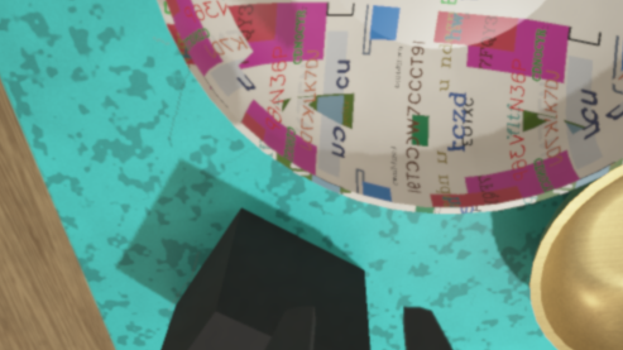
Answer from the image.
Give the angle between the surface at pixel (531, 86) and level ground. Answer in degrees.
31

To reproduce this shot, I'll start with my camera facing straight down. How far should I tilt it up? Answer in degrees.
30

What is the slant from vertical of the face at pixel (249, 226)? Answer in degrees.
0

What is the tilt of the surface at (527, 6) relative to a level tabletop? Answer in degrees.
1

